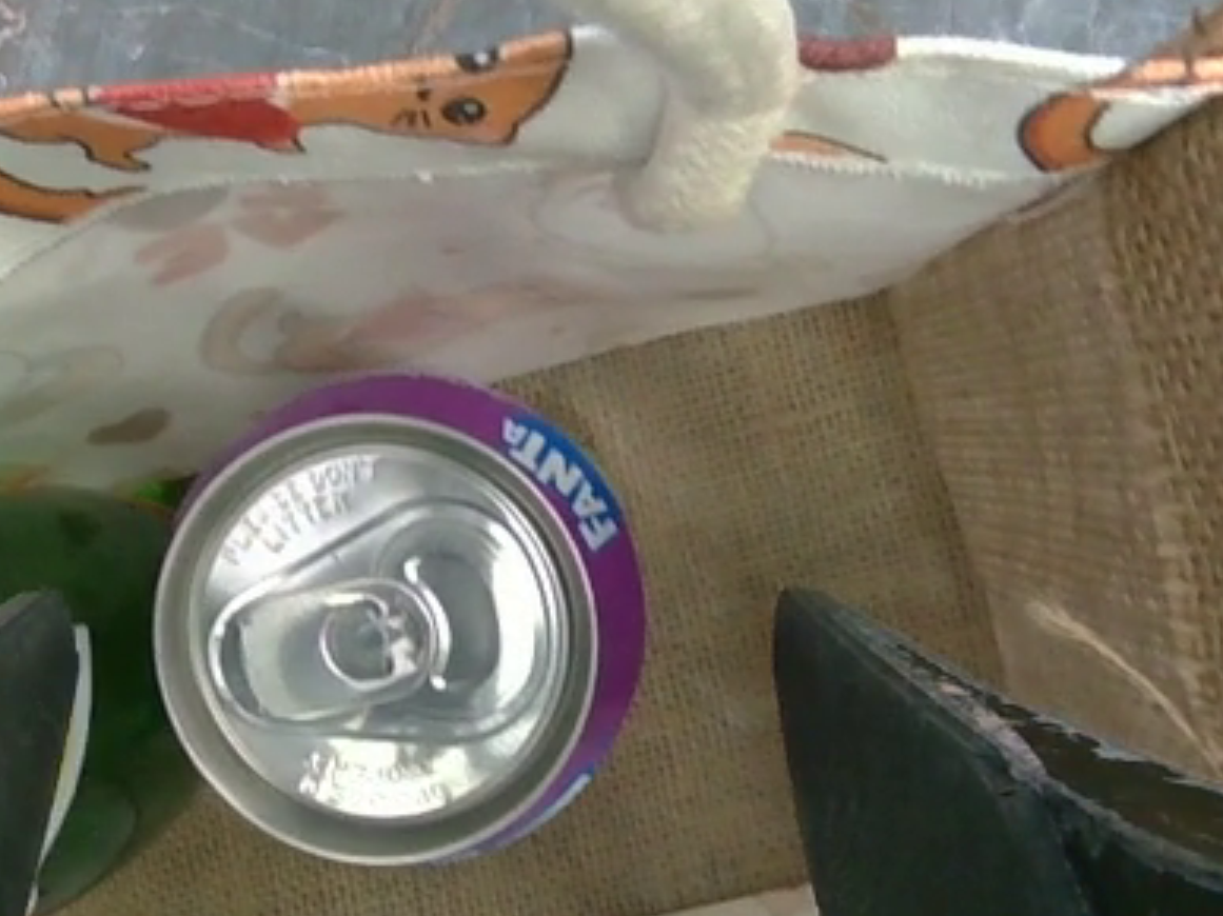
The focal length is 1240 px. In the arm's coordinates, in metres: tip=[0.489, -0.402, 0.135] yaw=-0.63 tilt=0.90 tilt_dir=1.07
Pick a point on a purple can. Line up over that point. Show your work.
Purple can: at (399, 592)
Spot straight below the gripper: (416, 608)
Gap right in the picture ≈ -0.003 m
Gap up in the picture ≈ 0.002 m
Picture right, in the arm's axes = (cos(yaw), sin(yaw)) = (cos(-0.63), sin(-0.63)) = (0.808, -0.589)
Picture up, in the arm's axes = (-sin(yaw), cos(yaw)) = (0.589, 0.808)
Move = gap right × picture right + gap up × picture up = -0.003 × (0.808, -0.589) + 0.002 × (0.589, 0.808) = (-0.001, 0.003) m
New position = tip + move = (0.489, -0.402) + (-0.001, 0.003) = (0.488, -0.399) m
Distance to move = √((-0.001)² + 0.003²) = 0.003 m
Lined up before moving (within 0.02 m)? 0.003 < 0.02, so yes
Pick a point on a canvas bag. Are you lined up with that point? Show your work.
Canvas bag: at (962, 339)
Spot straight below the gripper: (416, 608)
Gap right in the picture ≈ 0.074 m
Gap up in the picture ≈ 0.036 m
Picture right, in the arm's axes = (cos(yaw), sin(yaw)) = (cos(-0.63), sin(-0.63)) = (0.808, -0.589)
Picture up, in the arm's axes = (-sin(yaw), cos(yaw)) = (0.589, 0.808)
Move = gap right × picture right + gap up × picture up = 0.074 × (0.808, -0.589) + 0.036 × (0.589, 0.808) = (0.081, -0.014) m
New position = tip + move = (0.489, -0.402) + (0.081, -0.014) = (0.570, -0.416) m
Distance to move = √(0.081² + (-0.014)²) = 0.082 m
Lined up (within 0.02 m)? 0.082 ≥ 0.02, so no
